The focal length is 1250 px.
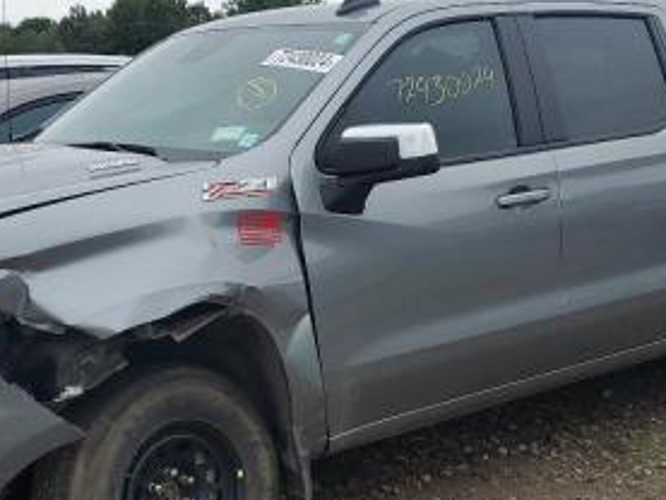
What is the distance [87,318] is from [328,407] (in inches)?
39.0

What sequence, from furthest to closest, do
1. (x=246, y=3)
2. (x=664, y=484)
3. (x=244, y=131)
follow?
(x=246, y=3) > (x=664, y=484) > (x=244, y=131)

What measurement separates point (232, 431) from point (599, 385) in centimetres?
300

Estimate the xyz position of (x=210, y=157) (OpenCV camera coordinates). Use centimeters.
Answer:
(-40, -30, 403)

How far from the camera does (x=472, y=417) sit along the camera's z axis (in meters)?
5.80

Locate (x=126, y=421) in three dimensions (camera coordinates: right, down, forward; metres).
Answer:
(-0.59, 0.49, 3.54)

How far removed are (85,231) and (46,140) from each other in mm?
1317

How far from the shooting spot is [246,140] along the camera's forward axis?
4.12 meters

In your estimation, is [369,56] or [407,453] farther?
[407,453]

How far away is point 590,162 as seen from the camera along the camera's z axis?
4912 mm

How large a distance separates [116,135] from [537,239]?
1.59 m

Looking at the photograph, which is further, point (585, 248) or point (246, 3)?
point (246, 3)

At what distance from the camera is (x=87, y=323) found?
134 inches

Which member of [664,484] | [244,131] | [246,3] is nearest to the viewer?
[244,131]

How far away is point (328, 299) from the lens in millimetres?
4030

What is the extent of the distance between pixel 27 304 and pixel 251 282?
0.74m

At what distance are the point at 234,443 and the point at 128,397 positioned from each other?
0.42m

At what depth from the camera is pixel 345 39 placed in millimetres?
4476

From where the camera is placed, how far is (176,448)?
3.77 meters

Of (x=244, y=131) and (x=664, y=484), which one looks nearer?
(x=244, y=131)

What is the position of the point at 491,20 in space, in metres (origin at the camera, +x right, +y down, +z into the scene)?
(0.61, -0.88, 4.87)

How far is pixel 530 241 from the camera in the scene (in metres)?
4.65

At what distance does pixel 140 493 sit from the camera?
3681mm
